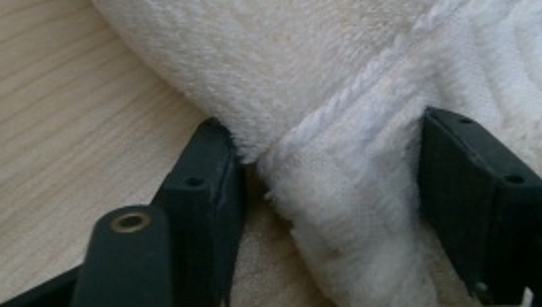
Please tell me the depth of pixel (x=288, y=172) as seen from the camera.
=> 8.6 cm.
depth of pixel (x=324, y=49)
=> 9.2 cm.
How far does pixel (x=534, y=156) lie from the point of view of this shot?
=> 9.6 cm.
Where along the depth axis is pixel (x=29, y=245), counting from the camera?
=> 10.0 cm.
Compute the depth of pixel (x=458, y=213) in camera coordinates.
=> 8.0 cm.
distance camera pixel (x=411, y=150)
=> 9.5 cm.
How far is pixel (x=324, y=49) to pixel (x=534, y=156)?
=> 5.3 cm.
